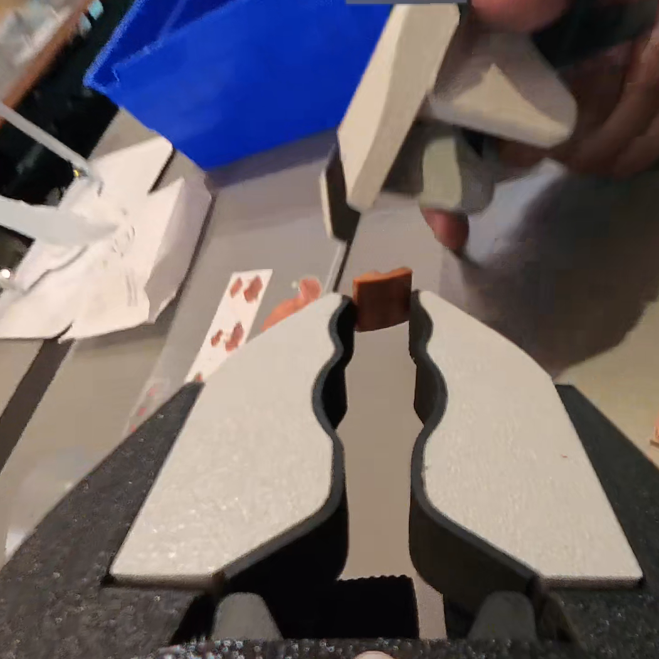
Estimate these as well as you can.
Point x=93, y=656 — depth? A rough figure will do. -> 6cm.
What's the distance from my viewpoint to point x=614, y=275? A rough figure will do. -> 20cm.
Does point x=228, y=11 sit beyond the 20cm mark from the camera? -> Yes.
